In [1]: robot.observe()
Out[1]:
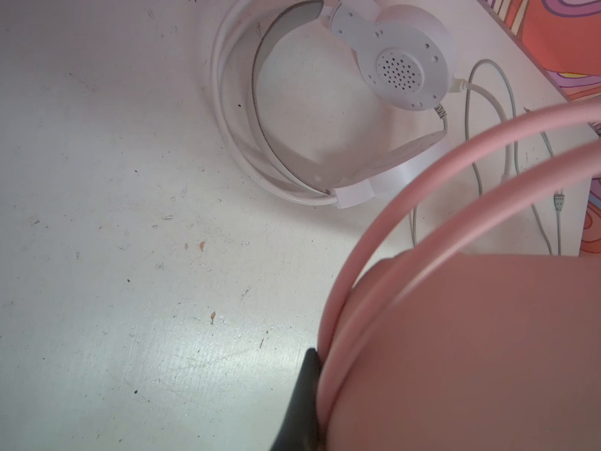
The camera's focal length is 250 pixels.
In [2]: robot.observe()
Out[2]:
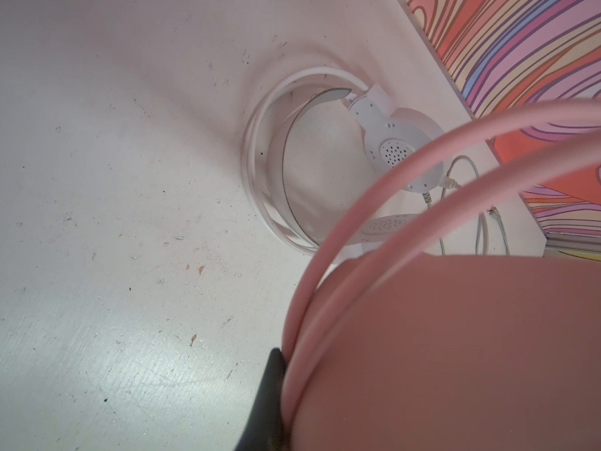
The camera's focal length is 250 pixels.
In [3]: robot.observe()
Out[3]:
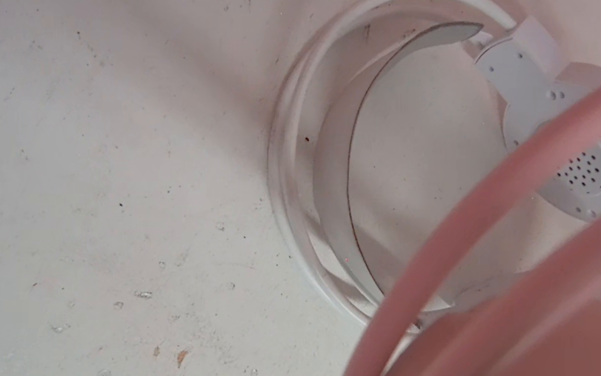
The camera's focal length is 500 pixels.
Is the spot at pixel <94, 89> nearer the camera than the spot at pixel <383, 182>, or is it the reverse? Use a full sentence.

Measured from the camera, the closer of the spot at pixel <94, 89> and the spot at pixel <383, 182> is the spot at pixel <94, 89>.

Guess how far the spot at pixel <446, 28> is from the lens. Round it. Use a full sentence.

The estimated depth of the spot at pixel <446, 28> from the camera is 26 cm.

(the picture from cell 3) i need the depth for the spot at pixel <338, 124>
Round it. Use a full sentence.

The distance from the camera to the spot at pixel <338, 124> is 26 cm.

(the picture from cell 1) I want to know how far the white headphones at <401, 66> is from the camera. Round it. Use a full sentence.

The depth at the white headphones at <401, 66> is 23 cm.

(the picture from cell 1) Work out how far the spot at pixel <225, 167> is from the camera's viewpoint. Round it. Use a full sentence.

In camera coordinates, the spot at pixel <225, 167> has a depth of 24 cm.

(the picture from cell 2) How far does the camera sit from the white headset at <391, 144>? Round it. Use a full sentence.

The estimated depth of the white headset at <391, 144> from the camera is 29 cm.

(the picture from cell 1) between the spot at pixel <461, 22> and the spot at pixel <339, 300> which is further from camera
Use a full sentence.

Of the spot at pixel <461, 22> and the spot at pixel <339, 300>, the more distant from the viewpoint is the spot at pixel <461, 22>.

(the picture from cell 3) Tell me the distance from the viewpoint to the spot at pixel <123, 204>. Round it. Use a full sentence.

Relative to the camera, the spot at pixel <123, 204> sits at a depth of 24 cm.

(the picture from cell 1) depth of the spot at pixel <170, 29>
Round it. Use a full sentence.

The spot at pixel <170, 29> is at a depth of 22 cm.

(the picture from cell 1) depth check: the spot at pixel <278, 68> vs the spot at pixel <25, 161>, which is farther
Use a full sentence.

For the spot at pixel <278, 68> versus the spot at pixel <25, 161>, the deeper object is the spot at pixel <278, 68>.

